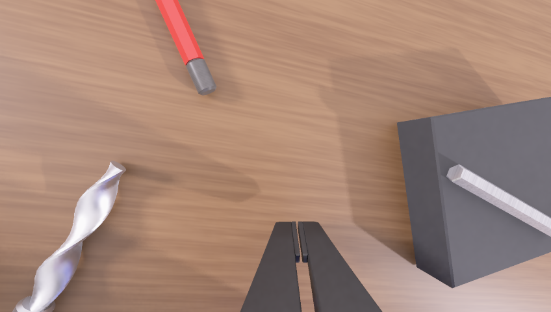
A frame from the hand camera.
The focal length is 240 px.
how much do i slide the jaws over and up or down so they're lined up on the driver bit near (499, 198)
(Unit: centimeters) Move 9.0cm to the right and 1.0cm up to align with the driver bit near (499, 198).
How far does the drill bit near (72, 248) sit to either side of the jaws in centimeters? Looks like 8.3cm to the left.
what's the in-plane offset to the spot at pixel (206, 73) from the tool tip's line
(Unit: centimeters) Move the gripper 3.8cm to the left and 6.2cm up.
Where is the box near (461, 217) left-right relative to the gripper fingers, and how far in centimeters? Should be 7.6cm to the right.
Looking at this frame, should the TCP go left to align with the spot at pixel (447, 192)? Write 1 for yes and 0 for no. 0
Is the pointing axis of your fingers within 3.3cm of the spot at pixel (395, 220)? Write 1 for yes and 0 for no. 0
